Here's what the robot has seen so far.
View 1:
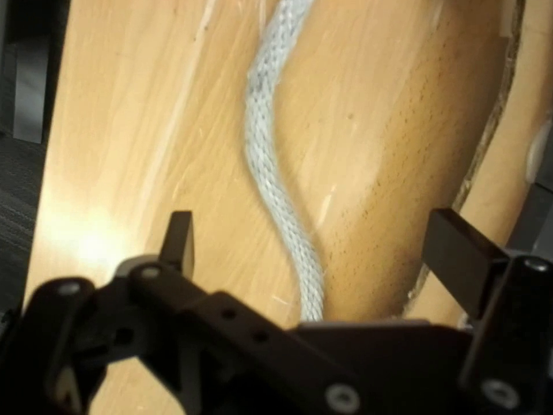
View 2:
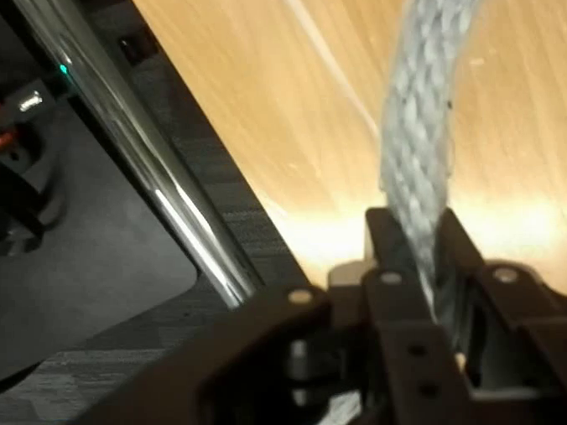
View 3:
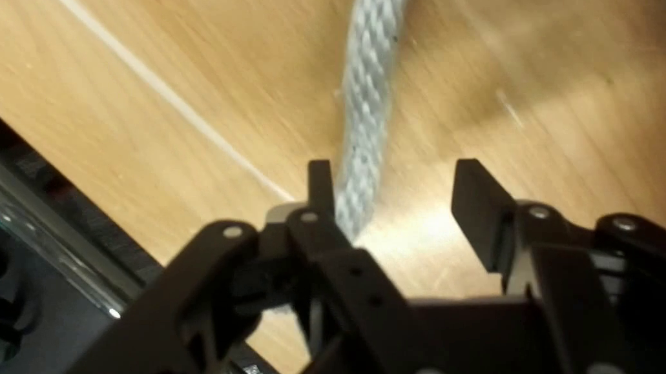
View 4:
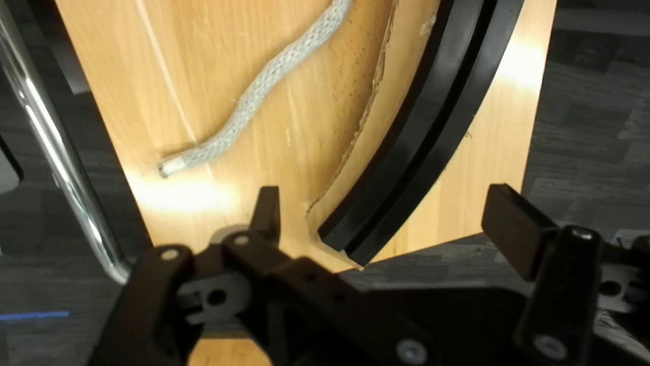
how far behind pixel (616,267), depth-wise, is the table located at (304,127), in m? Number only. 0.268
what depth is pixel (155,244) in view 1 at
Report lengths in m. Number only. 0.317
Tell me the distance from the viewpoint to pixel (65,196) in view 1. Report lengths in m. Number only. 0.293
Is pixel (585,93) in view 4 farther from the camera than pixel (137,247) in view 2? yes
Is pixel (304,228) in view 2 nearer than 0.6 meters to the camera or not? yes
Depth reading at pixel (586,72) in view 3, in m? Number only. 0.177
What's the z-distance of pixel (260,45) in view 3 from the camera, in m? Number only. 0.192
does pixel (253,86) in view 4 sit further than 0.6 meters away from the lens no
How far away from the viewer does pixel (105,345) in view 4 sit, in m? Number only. 0.075
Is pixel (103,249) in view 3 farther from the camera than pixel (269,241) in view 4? yes
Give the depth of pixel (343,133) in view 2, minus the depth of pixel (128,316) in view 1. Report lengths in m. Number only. 0.169
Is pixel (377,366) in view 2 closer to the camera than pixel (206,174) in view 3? yes
